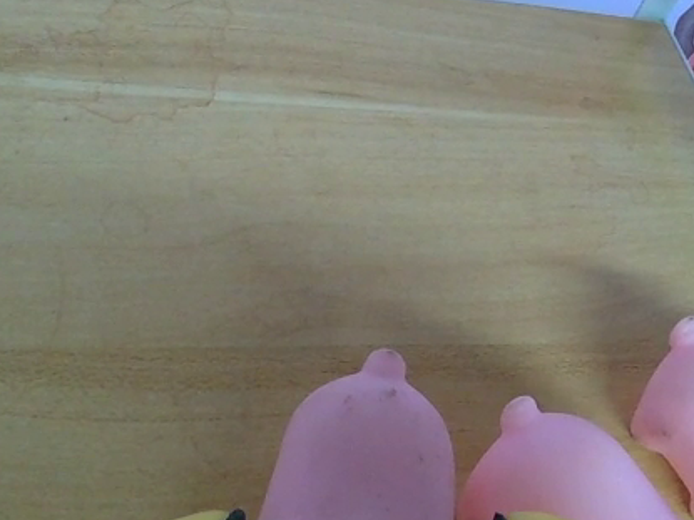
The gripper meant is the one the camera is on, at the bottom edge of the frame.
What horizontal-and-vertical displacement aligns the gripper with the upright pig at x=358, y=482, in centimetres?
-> left 0.2 cm, up 0.5 cm
